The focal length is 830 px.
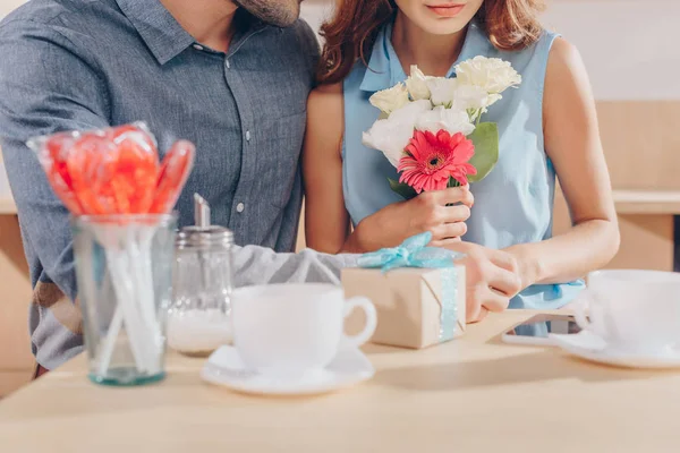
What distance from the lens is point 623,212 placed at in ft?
8.59

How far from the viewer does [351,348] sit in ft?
2.77

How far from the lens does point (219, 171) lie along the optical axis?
5.24ft

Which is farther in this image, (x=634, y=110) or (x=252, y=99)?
(x=634, y=110)

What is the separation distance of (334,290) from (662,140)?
8.83ft

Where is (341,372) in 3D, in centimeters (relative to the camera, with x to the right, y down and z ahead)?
(0, 14, 78)

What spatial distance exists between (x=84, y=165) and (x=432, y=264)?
407mm

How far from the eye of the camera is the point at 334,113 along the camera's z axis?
174cm

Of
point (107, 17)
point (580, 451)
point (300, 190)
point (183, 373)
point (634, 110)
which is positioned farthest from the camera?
point (634, 110)

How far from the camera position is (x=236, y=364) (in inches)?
31.9

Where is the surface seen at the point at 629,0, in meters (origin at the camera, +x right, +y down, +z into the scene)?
(1.09, -0.85, 3.10)

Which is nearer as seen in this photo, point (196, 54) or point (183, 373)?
point (183, 373)

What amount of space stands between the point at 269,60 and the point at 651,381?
112cm

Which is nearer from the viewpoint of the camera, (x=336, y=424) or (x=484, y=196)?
(x=336, y=424)

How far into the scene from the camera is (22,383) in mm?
2971

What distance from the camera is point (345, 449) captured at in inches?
24.4

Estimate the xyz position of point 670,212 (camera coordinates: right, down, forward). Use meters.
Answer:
(1.04, -0.04, 2.61)

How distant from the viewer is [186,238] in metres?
0.87

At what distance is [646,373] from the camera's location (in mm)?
816

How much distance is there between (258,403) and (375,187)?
0.99 m

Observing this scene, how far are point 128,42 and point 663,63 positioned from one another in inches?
89.9

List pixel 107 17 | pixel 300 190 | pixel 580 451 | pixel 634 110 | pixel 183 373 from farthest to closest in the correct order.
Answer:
pixel 634 110 → pixel 300 190 → pixel 107 17 → pixel 183 373 → pixel 580 451

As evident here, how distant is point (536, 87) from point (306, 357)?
1.06m
